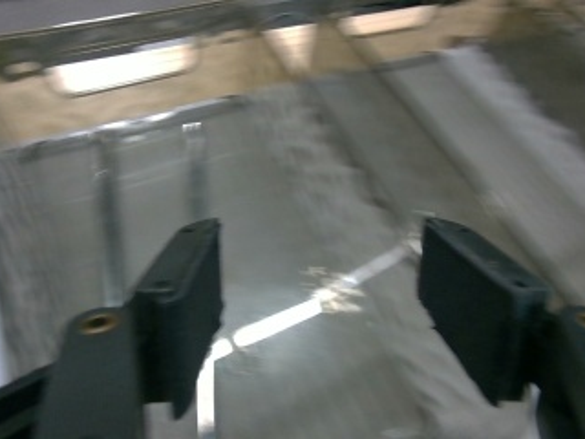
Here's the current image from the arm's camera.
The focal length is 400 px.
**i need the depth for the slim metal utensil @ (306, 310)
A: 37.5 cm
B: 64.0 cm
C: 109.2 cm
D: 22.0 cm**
D

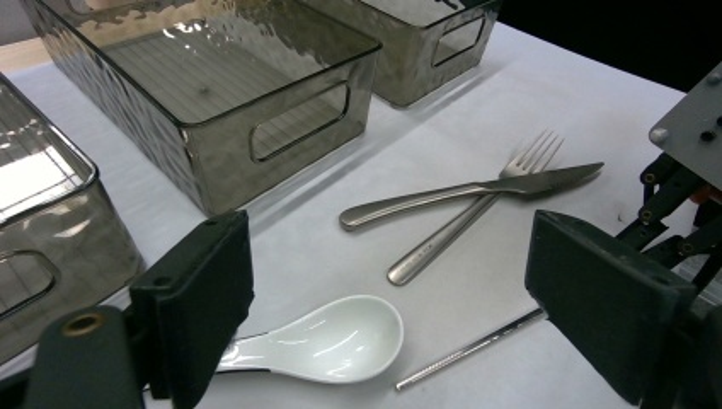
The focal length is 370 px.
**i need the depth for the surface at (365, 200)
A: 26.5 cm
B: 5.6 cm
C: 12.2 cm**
A

